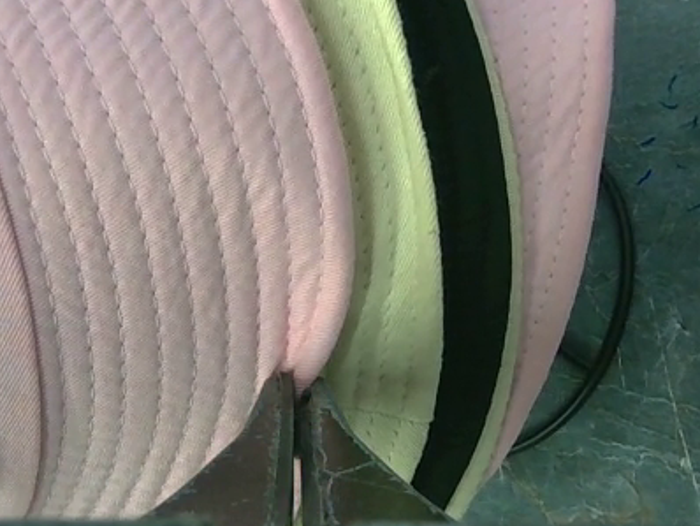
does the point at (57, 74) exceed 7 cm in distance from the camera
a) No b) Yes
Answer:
b) Yes
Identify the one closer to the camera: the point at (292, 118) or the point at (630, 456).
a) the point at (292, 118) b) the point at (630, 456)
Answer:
a) the point at (292, 118)
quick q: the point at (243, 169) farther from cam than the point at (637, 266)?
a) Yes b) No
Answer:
b) No
